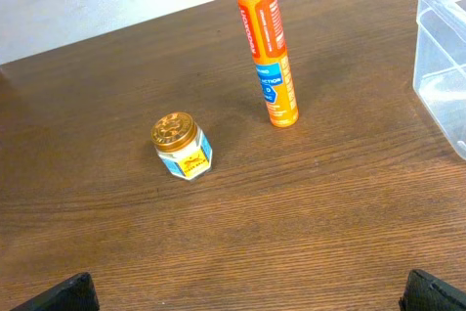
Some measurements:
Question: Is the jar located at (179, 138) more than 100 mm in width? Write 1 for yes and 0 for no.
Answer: 0

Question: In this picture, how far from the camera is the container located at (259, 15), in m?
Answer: 0.223

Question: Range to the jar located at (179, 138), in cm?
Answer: 26.1

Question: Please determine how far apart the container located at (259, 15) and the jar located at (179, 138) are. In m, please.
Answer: 0.112

